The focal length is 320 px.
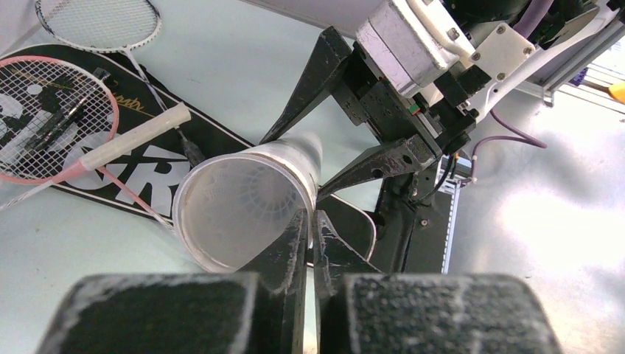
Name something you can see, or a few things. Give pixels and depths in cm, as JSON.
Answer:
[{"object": "white feather shuttlecock", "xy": [254, 184], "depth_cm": 18.0}]

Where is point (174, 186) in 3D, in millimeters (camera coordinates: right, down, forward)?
(-217, 14, 488)

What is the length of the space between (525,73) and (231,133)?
1.436 ft

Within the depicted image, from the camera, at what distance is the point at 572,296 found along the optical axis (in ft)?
1.668

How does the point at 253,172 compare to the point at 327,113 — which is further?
the point at 327,113

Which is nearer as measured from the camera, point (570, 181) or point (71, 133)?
point (71, 133)

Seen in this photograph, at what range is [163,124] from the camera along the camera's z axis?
478mm

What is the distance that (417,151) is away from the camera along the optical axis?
0.196 meters

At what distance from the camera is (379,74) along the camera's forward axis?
0.666 ft

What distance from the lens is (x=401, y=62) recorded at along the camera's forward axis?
0.469ft

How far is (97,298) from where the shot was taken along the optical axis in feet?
0.106

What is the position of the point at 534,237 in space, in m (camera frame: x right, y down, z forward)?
(0.382, 0.104, 0.546)

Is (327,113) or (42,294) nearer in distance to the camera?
(42,294)

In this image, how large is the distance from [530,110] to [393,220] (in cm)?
42.9

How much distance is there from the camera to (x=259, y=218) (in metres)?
0.178

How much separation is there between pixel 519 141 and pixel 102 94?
775 millimetres

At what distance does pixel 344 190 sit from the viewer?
21.08 inches

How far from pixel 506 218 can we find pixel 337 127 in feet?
1.120
